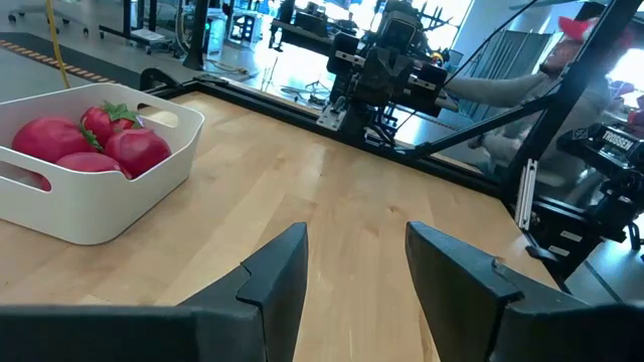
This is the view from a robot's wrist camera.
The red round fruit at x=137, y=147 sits 34 cm from the camera.
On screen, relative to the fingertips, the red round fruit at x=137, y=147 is higher.
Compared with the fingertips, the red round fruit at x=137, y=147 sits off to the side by 21 cm to the left.
